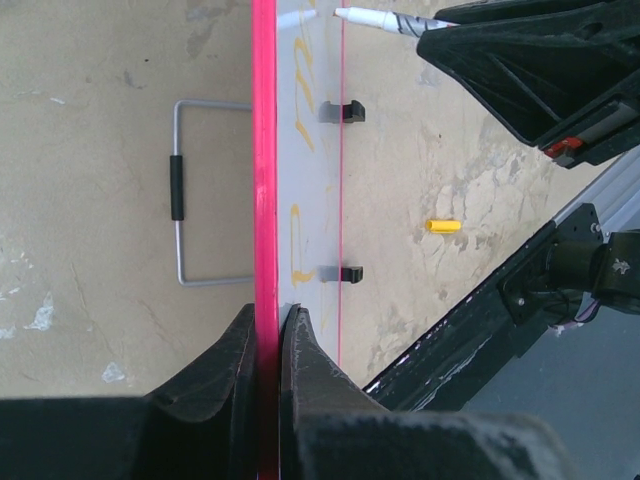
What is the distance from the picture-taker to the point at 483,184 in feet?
1.70

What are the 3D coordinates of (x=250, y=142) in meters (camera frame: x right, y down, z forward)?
(-0.061, -0.085, 0.374)

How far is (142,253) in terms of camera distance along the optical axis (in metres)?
0.34

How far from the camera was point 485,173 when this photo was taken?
517 millimetres

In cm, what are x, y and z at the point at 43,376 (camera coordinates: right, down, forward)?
(-21.0, 10.4, 31.2)

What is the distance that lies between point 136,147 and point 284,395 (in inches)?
12.00

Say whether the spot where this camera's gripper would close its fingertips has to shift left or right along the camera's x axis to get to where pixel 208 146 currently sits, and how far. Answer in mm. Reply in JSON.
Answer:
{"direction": "left", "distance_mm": 78}

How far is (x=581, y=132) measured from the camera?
206mm

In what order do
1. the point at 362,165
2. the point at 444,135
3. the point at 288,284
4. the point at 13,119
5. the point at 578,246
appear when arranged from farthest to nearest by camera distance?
1. the point at 578,246
2. the point at 444,135
3. the point at 362,165
4. the point at 13,119
5. the point at 288,284

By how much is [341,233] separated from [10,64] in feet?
0.98

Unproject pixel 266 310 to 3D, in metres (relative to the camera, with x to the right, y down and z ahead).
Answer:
(-0.014, 0.018, 0.111)

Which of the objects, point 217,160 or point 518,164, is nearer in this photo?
point 217,160

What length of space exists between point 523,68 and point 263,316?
7.05 inches

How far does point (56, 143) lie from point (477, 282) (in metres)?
0.46

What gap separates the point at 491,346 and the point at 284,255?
496 millimetres

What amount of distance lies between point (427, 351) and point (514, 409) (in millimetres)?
187

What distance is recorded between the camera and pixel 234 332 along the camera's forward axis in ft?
0.36

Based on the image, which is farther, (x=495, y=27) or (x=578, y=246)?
(x=578, y=246)

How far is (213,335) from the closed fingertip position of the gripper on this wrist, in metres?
0.25

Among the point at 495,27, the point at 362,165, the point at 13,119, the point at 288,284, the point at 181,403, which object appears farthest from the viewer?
the point at 362,165

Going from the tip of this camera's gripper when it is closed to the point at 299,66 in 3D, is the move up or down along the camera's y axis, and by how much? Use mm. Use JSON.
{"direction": "up", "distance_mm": 86}

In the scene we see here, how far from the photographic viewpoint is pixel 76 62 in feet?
1.00

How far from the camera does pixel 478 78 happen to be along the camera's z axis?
22.5 cm

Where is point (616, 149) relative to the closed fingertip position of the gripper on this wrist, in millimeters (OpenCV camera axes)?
(149, -66, 52)

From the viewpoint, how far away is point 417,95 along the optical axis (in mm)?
457

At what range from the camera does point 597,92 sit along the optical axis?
7.67 inches
